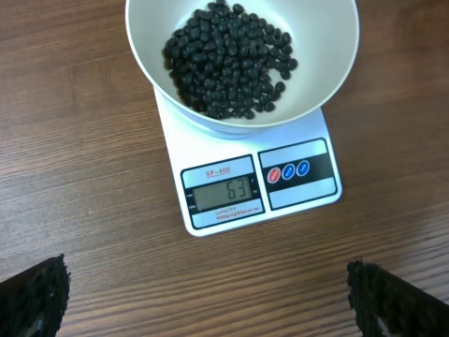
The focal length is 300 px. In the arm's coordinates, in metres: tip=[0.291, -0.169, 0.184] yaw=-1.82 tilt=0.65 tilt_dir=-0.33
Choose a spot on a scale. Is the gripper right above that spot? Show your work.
Scale: pixel (262, 177)
Where the gripper would land: (203, 245)
Gap right in the image ≈ 0.052 m
Gap up in the image ≈ 0.062 m
Image right, in the arm's axes = (cos(yaw), sin(yaw)) = (cos(-1.82), sin(-1.82)) = (-0.247, -0.969)
Image up, in the arm's axes = (-sin(yaw), cos(yaw)) = (0.969, -0.247)
Move = gap right × image right + gap up × image up = 0.052 × (-0.247, -0.969) + 0.062 × (0.969, -0.247) = (0.047, -0.066) m
Goal = tip + move = (0.291, -0.169) + (0.047, -0.066) = (0.338, -0.235) m
Distance to move = √(0.047² + (-0.066)²) = 0.081 m
Lined up (within 0.02 m)? 0.081 ≥ 0.02, so no
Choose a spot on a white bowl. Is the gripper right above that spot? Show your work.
White bowl: pixel (320, 21)
Where the gripper would land: (203, 245)
Gap right in the image ≈ 0.095 m
Gap up in the image ≈ 0.187 m
Image right, in the arm's axes = (cos(yaw), sin(yaw)) = (cos(-1.82), sin(-1.82)) = (-0.247, -0.969)
Image up, in the arm's axes = (-sin(yaw), cos(yaw)) = (0.969, -0.247)
Move = gap right × image right + gap up × image up = 0.095 × (-0.247, -0.969) + 0.187 × (0.969, -0.247) = (0.158, -0.138) m
Goal = tip + move = (0.291, -0.169) + (0.158, -0.138) = (0.449, -0.307) m
Distance to move = √(0.158² + (-0.138)²) = 0.210 m
Lined up (within 0.02 m)? 0.210 ≥ 0.02, so no
